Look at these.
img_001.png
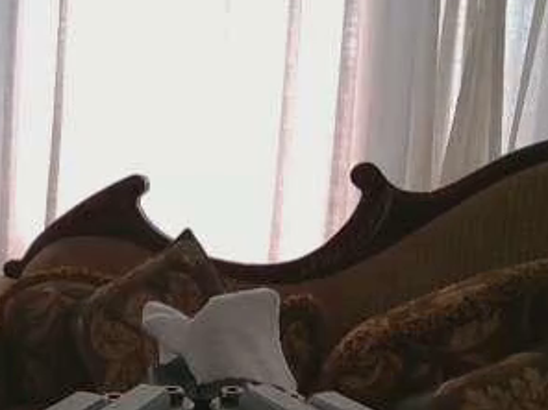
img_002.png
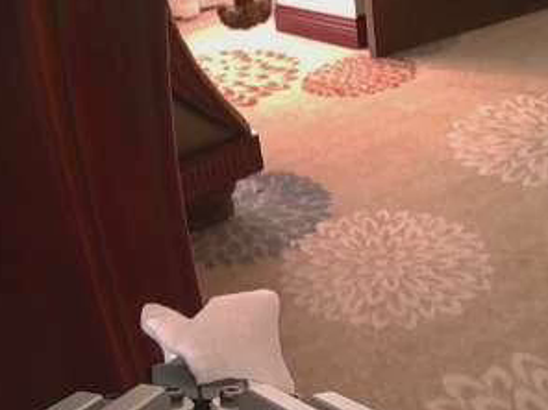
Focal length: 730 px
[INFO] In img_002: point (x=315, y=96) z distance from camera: 1.86 m
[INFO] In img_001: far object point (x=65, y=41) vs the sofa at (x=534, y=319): Point (x=65, y=41)
